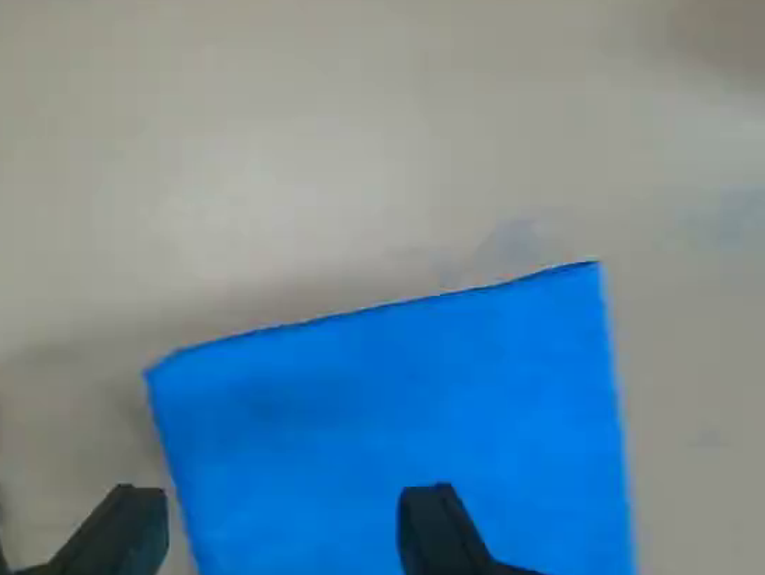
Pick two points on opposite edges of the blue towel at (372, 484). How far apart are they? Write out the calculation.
Real size ~ 37.5 cm
Edges: (187, 524), (619, 433)
Size in the image = sqrt((619 - 187)**2 + (524 - 433)**2) = 441 px
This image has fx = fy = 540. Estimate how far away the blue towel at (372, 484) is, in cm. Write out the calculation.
Depth = focal length * real size / size in the image = 540 * 37.5 / 441 = 45.9 cm
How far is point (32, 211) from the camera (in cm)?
40.4
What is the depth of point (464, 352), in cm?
44.5
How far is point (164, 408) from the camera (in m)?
0.428
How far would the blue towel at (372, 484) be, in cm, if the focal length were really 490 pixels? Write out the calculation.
Depth = focal length * real size / size in the image = 490 * 37.5 / 441 = 41.7 cm
